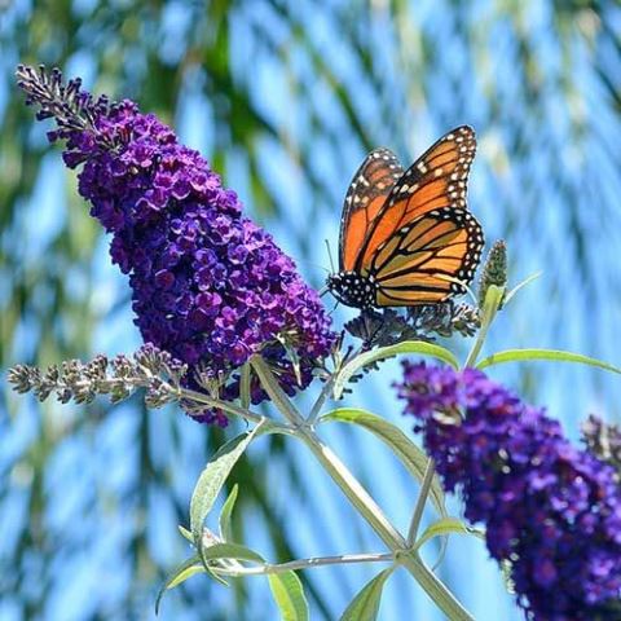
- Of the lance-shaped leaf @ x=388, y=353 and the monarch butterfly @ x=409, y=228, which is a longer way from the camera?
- The monarch butterfly sits farther back.
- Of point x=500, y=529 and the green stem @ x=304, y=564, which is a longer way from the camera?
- The green stem @ x=304, y=564 sits farther back.
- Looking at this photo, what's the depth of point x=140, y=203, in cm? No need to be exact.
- Estimated at 67 centimeters.
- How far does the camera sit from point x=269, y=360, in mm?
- Estimated at 686 millimeters.
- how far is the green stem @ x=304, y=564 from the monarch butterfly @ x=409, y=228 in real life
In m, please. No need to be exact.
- The distance is about 0.18 meters.
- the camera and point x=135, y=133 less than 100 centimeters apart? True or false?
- True.
